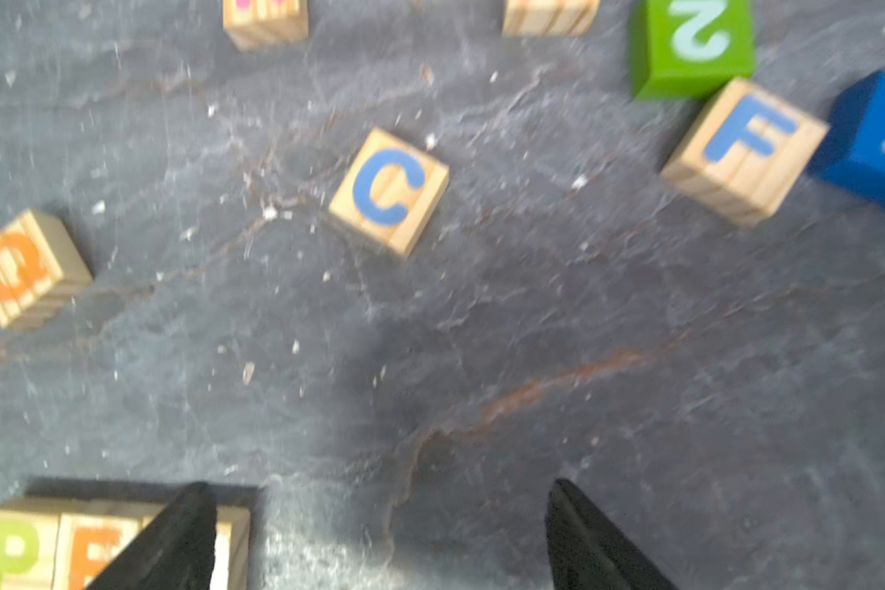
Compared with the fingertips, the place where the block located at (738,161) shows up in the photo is higher.
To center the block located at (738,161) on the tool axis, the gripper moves 11 centimeters right and 6 centimeters up.
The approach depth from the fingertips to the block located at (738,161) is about 7 centimeters.
